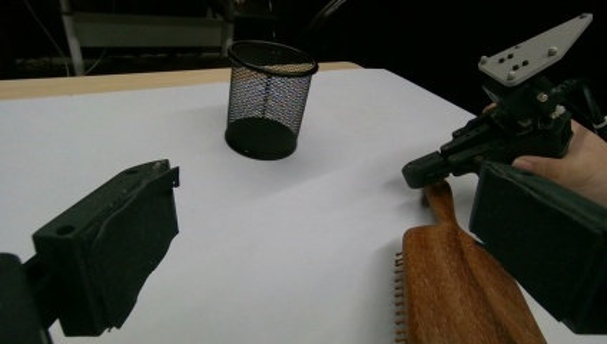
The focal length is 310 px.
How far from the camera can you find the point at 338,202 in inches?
12.00

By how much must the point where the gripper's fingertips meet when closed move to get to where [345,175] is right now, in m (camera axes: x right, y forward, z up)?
(0.036, 0.230, -0.002)

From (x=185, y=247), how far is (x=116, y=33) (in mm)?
1592

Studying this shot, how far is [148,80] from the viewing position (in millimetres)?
464

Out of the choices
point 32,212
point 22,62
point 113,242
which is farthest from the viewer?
point 22,62

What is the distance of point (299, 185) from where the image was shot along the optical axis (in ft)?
1.02

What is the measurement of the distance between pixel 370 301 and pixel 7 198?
0.906 ft

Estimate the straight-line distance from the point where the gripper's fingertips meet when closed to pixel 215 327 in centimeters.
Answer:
13.5

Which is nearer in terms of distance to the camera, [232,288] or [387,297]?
[232,288]

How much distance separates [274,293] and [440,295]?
10.7 cm

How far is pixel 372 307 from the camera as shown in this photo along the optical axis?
0.726 ft

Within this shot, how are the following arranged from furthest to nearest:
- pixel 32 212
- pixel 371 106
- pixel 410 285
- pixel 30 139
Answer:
pixel 371 106
pixel 30 139
pixel 32 212
pixel 410 285

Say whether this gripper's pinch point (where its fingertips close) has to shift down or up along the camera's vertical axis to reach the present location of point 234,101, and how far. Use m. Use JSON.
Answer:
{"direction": "up", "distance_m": 0.073}

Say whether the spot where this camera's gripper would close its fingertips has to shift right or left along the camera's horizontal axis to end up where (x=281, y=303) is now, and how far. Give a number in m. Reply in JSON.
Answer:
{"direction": "left", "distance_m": 0.025}

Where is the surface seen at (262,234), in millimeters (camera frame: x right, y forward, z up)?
(-33, 253, -50)

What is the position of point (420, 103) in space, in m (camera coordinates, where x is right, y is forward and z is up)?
(0.214, 0.569, 0.125)

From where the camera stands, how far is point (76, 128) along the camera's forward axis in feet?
1.01

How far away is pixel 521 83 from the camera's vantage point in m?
0.24

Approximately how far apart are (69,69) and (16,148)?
1736 mm

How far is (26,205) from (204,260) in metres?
0.14

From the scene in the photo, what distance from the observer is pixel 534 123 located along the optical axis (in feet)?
0.84

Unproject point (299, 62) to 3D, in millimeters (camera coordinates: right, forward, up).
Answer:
(-4, 333, 118)

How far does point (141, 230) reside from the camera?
0.240 feet

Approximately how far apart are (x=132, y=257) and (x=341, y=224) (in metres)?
0.23

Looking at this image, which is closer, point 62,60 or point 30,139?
point 30,139

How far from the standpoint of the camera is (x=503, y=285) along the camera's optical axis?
7.89 inches

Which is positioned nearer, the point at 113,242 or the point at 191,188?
the point at 113,242
